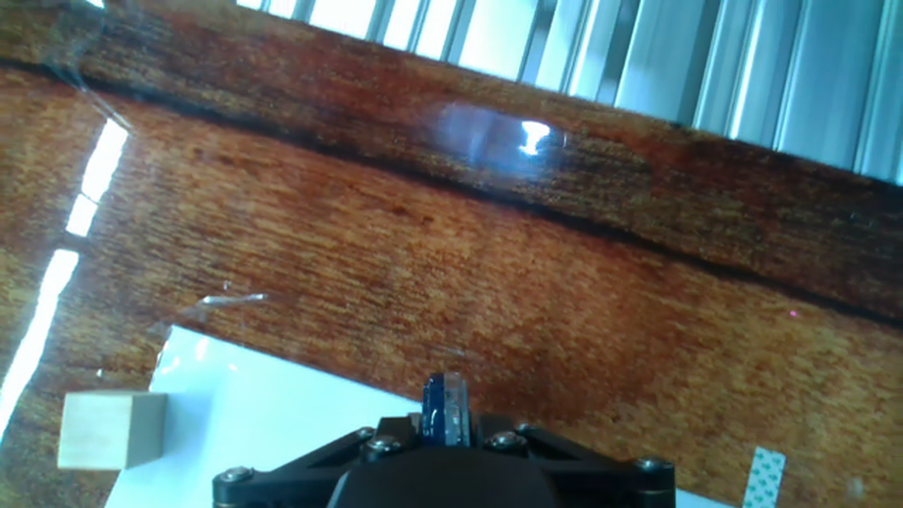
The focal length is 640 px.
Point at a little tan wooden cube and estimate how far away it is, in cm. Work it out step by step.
Pixel: (110, 431)
Endpoints: (112, 391), (112, 469)
Size in the image = 469 - 391 = 78 px
Physical size ≈ 3.1 cm
Depth = focal length × physical size / size in the image = 640 × 3.1 / 78 = 25.4 cm
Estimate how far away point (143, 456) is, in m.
0.28
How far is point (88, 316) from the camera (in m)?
0.30
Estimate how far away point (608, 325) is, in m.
0.29
